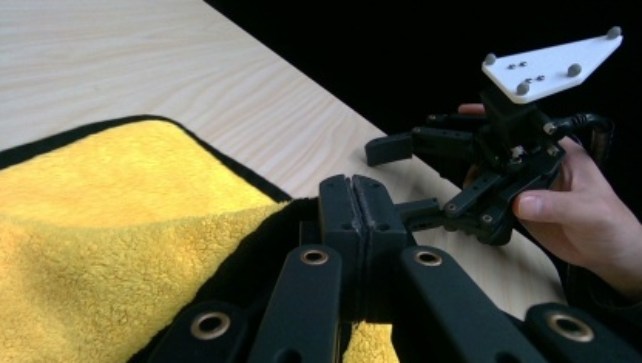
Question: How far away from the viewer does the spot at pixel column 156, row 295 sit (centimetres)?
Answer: 9.9 centimetres

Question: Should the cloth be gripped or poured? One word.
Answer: Gripped

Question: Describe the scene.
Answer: A yellow cloth with black edging lies on a light wood-grain table, with a black gripper closed over it in the foreground. On the right, a person's hand holds another black gripper with a white plate carrying small grey balls on top. The background is dark.

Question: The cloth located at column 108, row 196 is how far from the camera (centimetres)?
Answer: 15.5 centimetres

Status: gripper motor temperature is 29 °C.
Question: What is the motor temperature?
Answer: The gripper motor temperature is 29 °C.

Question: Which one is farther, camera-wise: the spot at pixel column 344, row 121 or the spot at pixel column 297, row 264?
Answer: the spot at pixel column 344, row 121

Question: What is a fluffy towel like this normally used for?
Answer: It is normally used for wiping, drying or cleaning surfaces.

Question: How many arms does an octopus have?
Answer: An octopus has eight arms.

